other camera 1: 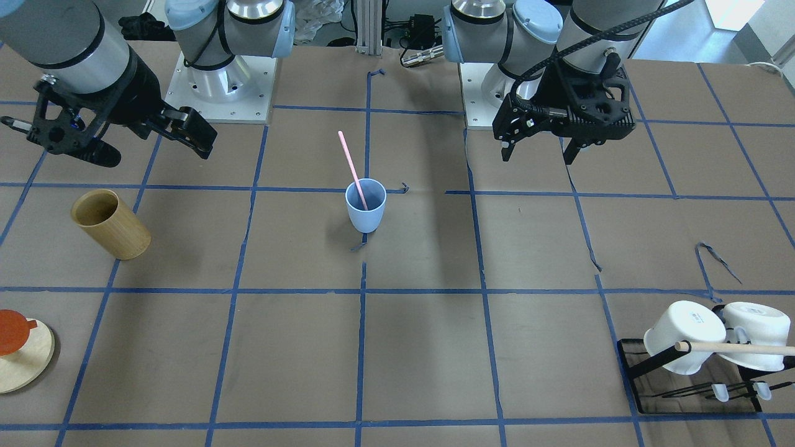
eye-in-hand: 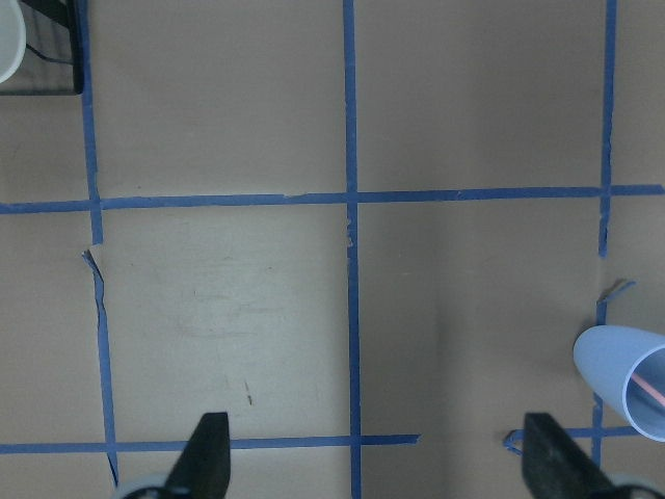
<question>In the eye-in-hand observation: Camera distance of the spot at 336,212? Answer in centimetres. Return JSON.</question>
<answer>{"estimate_cm": 45.3}</answer>
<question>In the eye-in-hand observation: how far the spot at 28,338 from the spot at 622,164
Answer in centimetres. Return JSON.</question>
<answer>{"estimate_cm": 58.8}</answer>
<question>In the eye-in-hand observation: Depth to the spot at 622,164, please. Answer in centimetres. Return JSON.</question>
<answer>{"estimate_cm": 45.2}</answer>
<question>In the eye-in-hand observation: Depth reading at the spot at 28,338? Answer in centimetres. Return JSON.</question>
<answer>{"estimate_cm": 46.1}</answer>
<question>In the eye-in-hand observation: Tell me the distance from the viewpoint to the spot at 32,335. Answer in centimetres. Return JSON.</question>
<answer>{"estimate_cm": 46.1}</answer>
